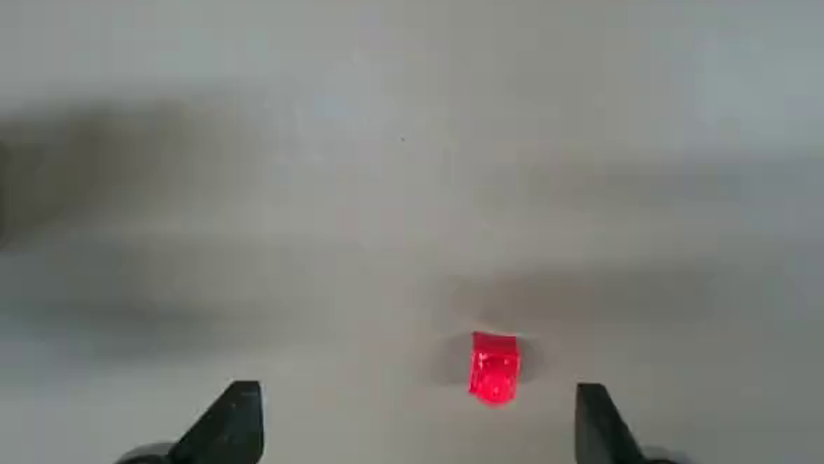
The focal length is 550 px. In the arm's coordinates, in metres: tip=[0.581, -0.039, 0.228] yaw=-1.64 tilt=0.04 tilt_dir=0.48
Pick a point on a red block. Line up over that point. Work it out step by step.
Red block: at (496, 353)
Where the gripper would land: (450, 256)
Offset right in the image ≈ 0.030 m
Offset up in the image ≈ -0.061 m
Image right, in the arm's axes = (cos(yaw), sin(yaw)) = (cos(-1.64), sin(-1.64)) = (-0.069, -0.998)
Image up, in the arm's axes = (-sin(yaw), cos(yaw)) = (0.998, -0.069)
Move = offset right × image right + offset up × image up = 0.030 × (-0.069, -0.998) + (-0.061) × (0.998, -0.069) = (-0.063, -0.026) m
Goal = tip + move = (0.581, -0.039) + (-0.063, -0.026) = (0.518, -0.065) m
Distance to move = √((-0.063)² + (-0.026)²) = 0.068 m
Lined up before the move (within 0.02 m)? 0.068 ≥ 0.02, so no
